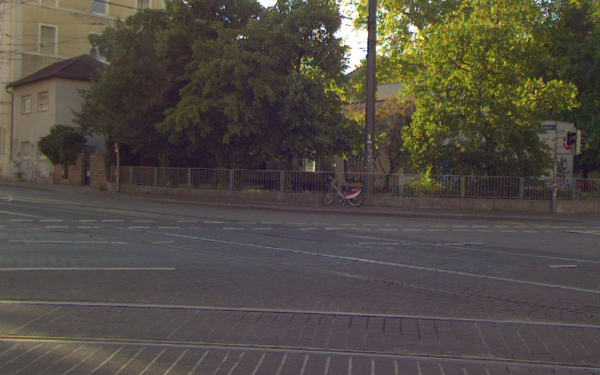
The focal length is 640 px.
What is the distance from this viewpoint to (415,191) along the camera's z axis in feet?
83.4

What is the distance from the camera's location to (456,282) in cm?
851

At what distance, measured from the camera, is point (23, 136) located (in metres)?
44.9

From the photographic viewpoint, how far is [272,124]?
1097 inches

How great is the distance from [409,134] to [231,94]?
24.9ft

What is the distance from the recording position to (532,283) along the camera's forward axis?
846 cm

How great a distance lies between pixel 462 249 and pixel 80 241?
6.82 meters

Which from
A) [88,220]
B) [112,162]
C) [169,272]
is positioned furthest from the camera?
[112,162]

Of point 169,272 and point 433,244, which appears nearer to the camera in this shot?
point 169,272

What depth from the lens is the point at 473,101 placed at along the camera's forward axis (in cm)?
2529

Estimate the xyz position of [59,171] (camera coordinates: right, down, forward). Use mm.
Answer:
(-14473, -962, 39631)

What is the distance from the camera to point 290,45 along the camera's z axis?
27.8 m

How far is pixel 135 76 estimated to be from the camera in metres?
29.3

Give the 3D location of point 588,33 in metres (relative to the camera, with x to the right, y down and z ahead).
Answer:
(22.87, -11.69, 49.93)

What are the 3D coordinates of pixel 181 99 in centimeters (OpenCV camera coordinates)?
(-482, -342, 2643)

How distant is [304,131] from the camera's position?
26.9m

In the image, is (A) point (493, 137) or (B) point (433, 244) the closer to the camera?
(B) point (433, 244)

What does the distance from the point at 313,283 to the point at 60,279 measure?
10.1ft

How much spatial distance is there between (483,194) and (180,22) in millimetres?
16670

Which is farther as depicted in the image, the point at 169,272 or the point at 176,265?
the point at 176,265

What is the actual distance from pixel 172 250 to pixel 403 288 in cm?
433

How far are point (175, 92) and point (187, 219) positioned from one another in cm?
1742

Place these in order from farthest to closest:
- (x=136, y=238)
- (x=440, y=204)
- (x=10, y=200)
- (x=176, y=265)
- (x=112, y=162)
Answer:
1. (x=112, y=162)
2. (x=440, y=204)
3. (x=10, y=200)
4. (x=136, y=238)
5. (x=176, y=265)
